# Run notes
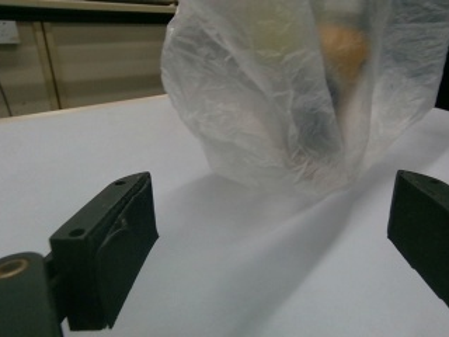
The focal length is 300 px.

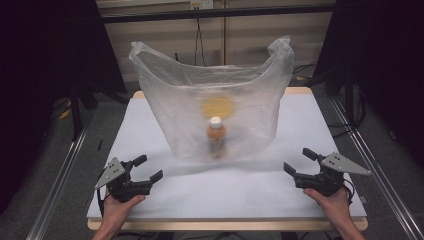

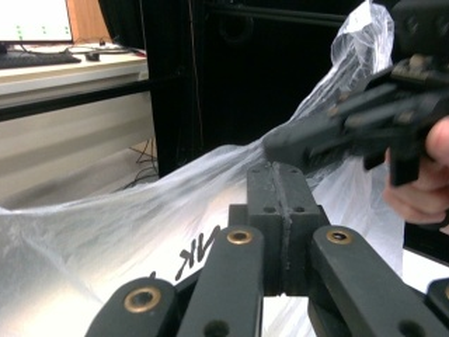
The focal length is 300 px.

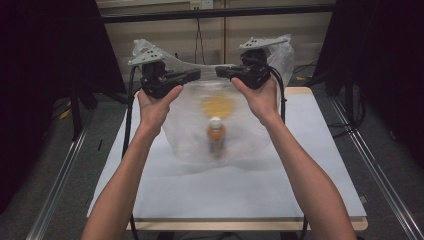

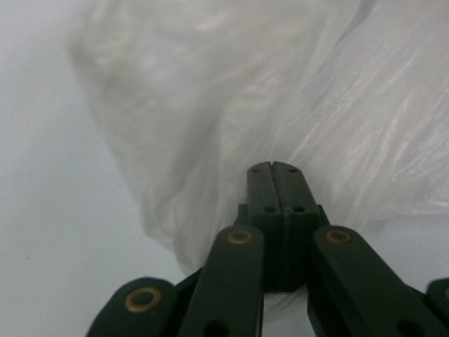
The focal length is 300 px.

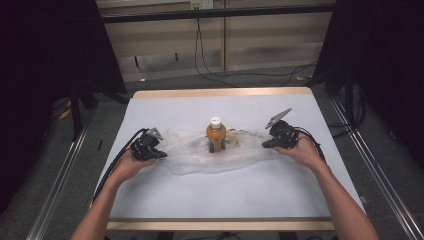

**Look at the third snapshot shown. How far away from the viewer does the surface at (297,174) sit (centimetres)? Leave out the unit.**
10.5

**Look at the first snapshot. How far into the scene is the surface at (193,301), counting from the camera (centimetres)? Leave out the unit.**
17.0

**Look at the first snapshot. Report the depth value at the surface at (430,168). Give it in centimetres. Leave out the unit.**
31.6

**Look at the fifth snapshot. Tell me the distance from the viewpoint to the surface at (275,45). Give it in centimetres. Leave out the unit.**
14.3

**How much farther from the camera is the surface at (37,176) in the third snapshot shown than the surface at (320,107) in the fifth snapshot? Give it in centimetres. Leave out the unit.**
132.2

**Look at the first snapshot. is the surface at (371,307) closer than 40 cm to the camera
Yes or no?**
yes

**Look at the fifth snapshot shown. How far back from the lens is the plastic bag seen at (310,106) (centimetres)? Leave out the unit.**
13.3

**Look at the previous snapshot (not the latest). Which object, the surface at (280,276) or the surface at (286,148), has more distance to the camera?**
surface at (286,148)

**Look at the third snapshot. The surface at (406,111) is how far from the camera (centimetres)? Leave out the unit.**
14.8

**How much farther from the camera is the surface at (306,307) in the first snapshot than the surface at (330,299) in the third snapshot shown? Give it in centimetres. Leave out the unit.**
10.2

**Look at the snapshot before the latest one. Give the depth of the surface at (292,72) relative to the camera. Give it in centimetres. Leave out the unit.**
13.8

